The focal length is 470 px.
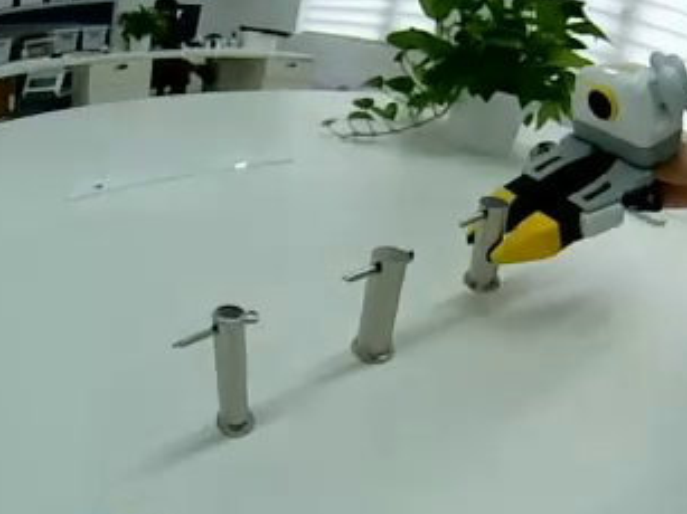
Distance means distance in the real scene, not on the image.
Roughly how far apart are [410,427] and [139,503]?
13.6 cm

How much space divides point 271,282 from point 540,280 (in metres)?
0.23

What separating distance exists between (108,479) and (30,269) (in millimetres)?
218

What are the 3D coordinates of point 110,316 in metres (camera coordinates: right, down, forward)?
(-0.150, 0.032, 0.276)

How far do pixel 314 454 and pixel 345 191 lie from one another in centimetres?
37.2

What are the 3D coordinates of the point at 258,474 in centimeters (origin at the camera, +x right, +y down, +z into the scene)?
(-4.0, 9.2, 18.8)

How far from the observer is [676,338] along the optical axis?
0.34 meters

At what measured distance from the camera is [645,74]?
26.0cm

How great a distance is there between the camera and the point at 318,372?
10.05 inches

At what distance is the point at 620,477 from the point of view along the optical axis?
0.654ft

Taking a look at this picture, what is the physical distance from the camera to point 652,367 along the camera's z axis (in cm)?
29.7

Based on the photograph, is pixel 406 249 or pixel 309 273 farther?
pixel 406 249

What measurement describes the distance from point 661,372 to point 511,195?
178mm

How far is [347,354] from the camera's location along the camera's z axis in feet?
0.89

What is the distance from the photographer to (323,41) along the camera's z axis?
3.69 metres

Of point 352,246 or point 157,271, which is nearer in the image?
point 157,271

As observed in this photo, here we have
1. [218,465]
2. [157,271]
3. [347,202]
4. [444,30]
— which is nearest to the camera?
[218,465]

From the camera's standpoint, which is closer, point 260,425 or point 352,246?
point 260,425

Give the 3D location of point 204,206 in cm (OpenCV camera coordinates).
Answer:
(-13.5, -5.1, 44.6)

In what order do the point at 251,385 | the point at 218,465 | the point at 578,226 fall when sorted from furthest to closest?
the point at 578,226 > the point at 251,385 > the point at 218,465

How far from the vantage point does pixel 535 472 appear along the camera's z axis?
20.2 centimetres

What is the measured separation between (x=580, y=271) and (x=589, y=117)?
18.9 centimetres

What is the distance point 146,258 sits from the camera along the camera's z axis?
0.35 m
